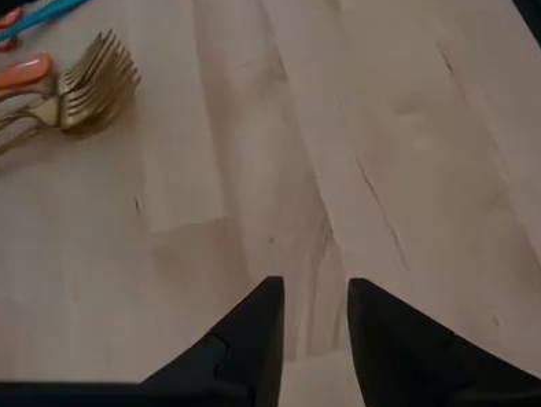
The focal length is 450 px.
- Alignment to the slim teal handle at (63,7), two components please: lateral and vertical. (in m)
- 0.158 m to the left and 0.093 m up, then it's aligned.
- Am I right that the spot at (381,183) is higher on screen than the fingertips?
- Yes.
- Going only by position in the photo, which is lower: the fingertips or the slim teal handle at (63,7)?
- In the photo, the fingertips appear lower than the slim teal handle at (63,7).
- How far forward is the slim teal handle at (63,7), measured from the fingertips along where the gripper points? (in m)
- 0.233 m more.
